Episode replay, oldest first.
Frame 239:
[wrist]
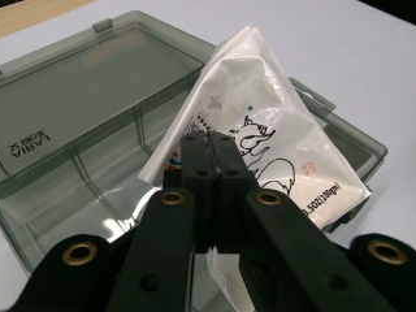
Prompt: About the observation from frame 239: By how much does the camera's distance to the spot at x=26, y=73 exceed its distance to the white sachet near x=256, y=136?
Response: 0.130 metres

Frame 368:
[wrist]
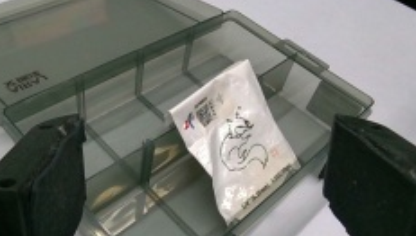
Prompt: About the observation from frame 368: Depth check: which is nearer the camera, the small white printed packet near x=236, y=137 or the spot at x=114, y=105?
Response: The small white printed packet near x=236, y=137

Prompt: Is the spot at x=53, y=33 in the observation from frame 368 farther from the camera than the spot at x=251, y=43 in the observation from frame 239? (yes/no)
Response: Yes

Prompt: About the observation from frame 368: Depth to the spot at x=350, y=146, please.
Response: 0.094 metres

